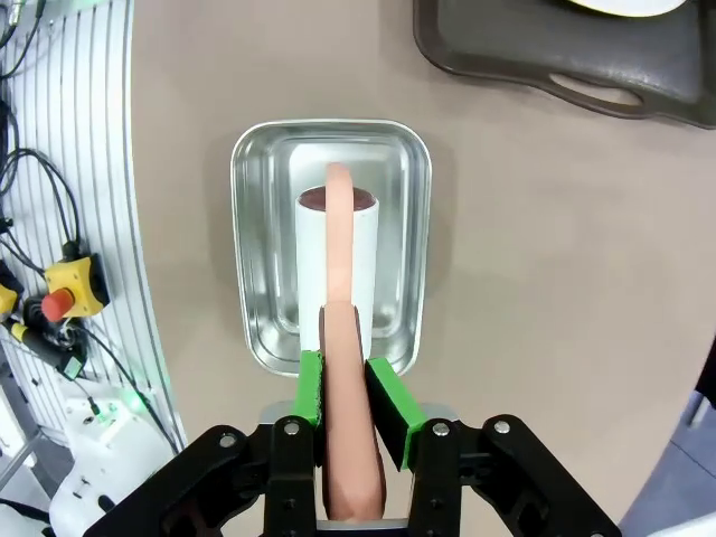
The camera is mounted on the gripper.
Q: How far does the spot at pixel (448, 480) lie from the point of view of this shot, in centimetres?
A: 8.4 cm.
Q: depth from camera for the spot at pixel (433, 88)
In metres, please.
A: 0.270 m.
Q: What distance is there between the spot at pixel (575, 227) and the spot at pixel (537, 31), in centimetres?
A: 15.9 cm.
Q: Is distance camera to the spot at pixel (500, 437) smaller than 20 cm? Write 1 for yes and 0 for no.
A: 1
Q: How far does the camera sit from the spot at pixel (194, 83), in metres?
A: 0.278 m.
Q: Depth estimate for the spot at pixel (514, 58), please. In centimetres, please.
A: 25.2 cm.
